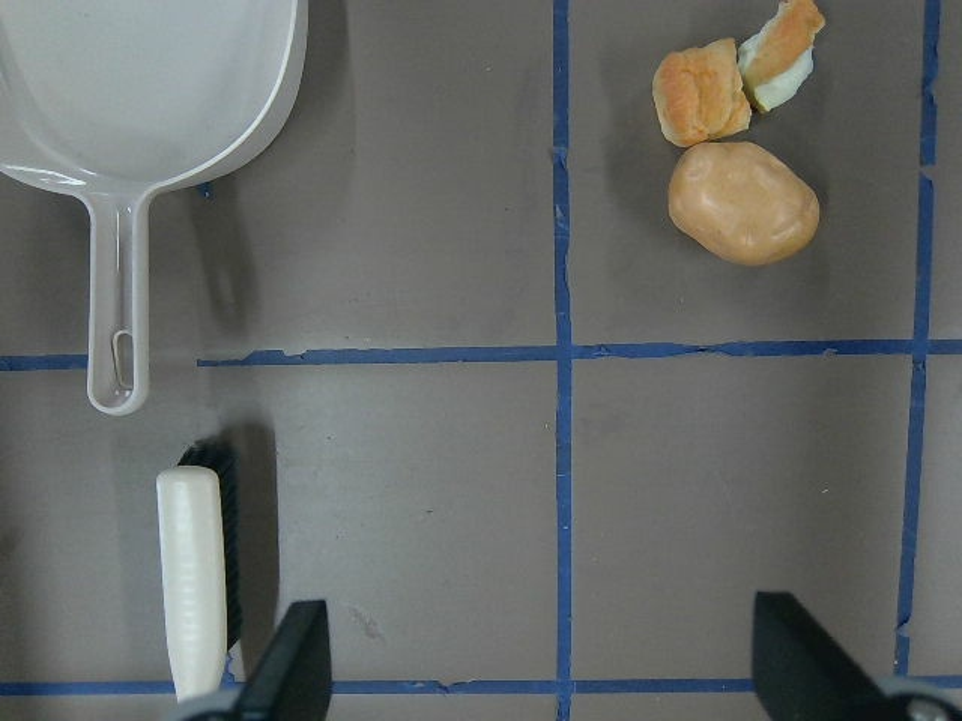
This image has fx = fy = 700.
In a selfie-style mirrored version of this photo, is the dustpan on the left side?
No.

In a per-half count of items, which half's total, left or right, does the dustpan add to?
Left.

